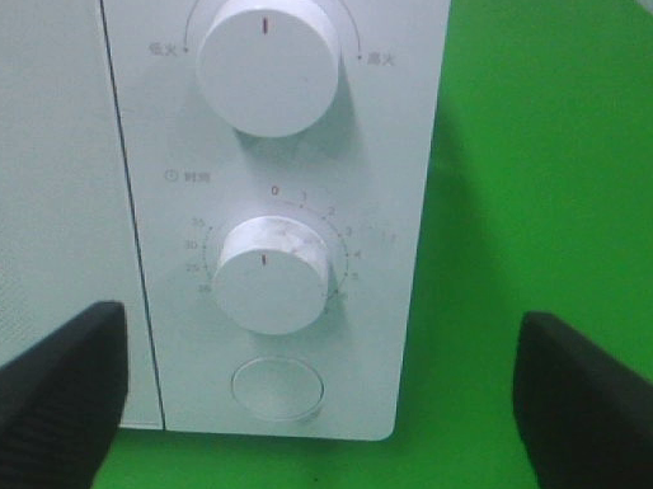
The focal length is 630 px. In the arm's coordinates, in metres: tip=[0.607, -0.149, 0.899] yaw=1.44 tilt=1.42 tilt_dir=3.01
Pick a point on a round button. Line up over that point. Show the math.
Round button: pixel (269, 48)
Where the gripper would land: below the picture
Error right in the picture ≈ -0.015 m
Error up in the picture ≈ 0.067 m
Picture right, in the arm's axes = (cos(yaw), sin(yaw)) = (cos(1.44), sin(1.44)) = (0.130, 0.991)
Picture up, in the arm's axes = (-sin(yaw), cos(yaw)) = (-0.991, 0.130)
Move = error right * picture right + error up * picture up = -0.015 * (0.130, 0.991) + 0.067 * (-0.991, 0.130) = (-0.068, -0.006) m
New position = tip + move = (0.607, -0.149) + (-0.068, -0.006) = (0.539, -0.155) m
Length of the move = sqrt((-0.068)^2 + (-0.006)^2) = 0.068 m
Lined up before the move (within 0.02 m)? 0.068 >= 0.02, so no
